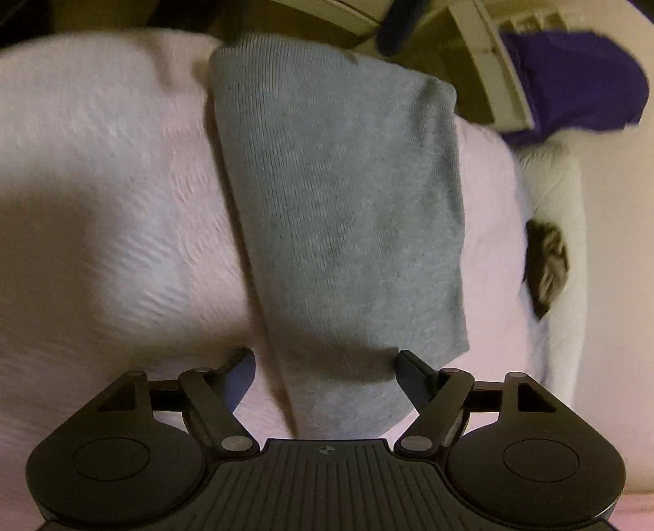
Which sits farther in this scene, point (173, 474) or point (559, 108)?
point (559, 108)

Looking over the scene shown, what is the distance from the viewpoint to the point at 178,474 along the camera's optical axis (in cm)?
4.5

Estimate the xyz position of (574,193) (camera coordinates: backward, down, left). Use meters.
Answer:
(-0.887, -0.363, -0.972)

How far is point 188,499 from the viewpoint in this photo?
0.130ft

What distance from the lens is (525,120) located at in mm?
828

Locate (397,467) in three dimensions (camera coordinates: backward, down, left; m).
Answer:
(-0.051, 0.036, -0.013)

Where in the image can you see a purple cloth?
[572,81]

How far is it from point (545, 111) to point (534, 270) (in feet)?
2.558

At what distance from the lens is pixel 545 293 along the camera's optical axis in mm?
870

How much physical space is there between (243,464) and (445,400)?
5.4 centimetres

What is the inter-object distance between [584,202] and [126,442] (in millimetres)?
1418

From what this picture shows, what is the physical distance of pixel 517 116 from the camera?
2.746 ft

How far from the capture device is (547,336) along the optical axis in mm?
1016

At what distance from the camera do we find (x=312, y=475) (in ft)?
0.161

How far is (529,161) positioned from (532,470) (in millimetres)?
1281

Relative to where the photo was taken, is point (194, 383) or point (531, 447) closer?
point (531, 447)

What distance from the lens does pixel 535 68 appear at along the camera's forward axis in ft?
2.967

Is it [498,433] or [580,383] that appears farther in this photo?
[580,383]
